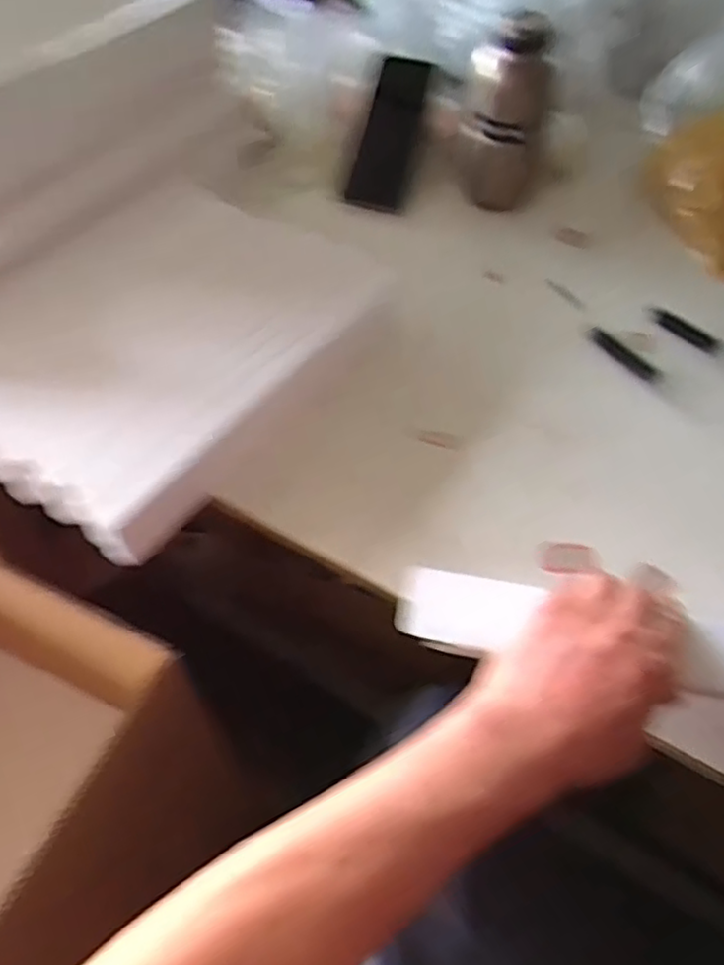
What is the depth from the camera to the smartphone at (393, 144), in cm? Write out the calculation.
Edge pixels: (413, 59), (370, 210)
True size across the line of sight ~ 16.8 cm
Size in the image = sqrt((413 - 370)**2 + (210 - 59)**2) = 157 px
Focal length ~ 690 px
Depth = focal length * true size / size in the image = 690 * 16.8 / 157 = 73.8 cm
